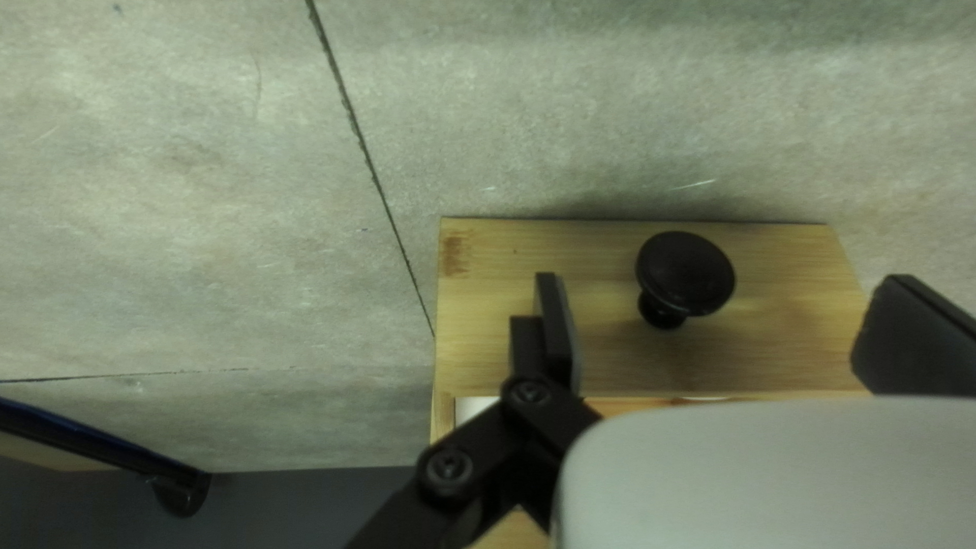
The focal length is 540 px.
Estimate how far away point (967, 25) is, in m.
0.140
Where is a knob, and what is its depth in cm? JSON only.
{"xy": [687, 273], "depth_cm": 16.6}
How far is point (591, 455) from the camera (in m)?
0.076
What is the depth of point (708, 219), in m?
0.211
